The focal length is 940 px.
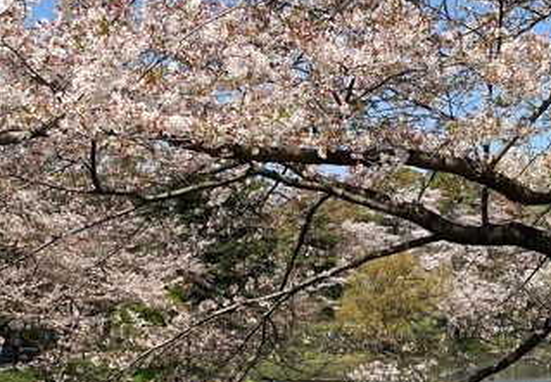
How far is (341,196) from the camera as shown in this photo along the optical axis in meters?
6.20

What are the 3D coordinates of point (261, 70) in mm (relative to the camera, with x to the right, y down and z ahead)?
(-80, -747, 5949)

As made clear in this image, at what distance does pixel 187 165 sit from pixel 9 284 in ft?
27.2

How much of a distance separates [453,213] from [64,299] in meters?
4.12

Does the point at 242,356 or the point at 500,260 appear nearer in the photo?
the point at 242,356

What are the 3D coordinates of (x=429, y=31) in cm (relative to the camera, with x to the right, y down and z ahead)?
(107, -110, 656)

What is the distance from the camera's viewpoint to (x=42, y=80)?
5339 millimetres

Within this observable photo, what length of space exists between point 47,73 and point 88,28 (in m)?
0.67

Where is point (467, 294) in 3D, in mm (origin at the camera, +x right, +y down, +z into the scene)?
(2501, 1349, 12081)

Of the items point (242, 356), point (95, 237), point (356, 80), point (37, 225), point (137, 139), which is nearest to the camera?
point (137, 139)

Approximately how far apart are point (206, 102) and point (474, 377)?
3751 millimetres

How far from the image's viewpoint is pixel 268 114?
18.3ft

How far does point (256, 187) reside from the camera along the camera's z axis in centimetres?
831

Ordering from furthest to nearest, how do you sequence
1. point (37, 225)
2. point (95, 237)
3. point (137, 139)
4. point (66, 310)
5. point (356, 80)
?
point (66, 310), point (37, 225), point (95, 237), point (356, 80), point (137, 139)

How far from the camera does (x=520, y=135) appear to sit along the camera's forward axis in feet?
20.3

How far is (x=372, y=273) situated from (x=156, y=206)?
109 ft

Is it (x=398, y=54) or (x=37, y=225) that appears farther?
(x=37, y=225)

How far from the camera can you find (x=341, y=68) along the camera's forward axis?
6.23 metres

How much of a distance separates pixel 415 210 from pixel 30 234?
5.59m

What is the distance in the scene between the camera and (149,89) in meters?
5.35

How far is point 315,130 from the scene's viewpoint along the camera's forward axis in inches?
235

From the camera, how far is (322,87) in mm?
6088

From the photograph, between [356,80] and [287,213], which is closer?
[356,80]
